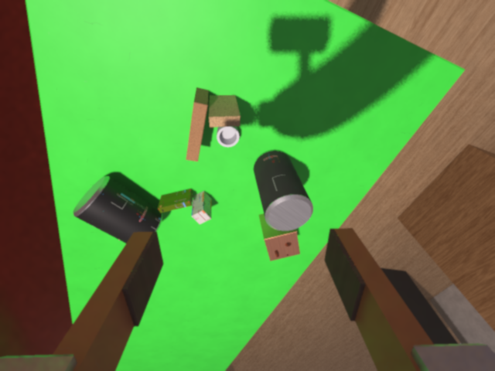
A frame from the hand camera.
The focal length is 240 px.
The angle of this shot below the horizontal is 52 degrees.
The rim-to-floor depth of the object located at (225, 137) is 1.9 centimetres.
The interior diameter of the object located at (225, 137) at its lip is 2.5 centimetres.
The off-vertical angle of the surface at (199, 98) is 0 degrees.
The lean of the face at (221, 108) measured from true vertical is 0 degrees.
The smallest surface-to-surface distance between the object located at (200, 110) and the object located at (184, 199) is 9.4 centimetres.
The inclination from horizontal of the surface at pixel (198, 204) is 90 degrees.
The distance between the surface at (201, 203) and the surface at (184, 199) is 2.9 centimetres.
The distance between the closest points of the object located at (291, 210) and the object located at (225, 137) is 5.2 centimetres.
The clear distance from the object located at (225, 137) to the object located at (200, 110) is 2.2 centimetres.
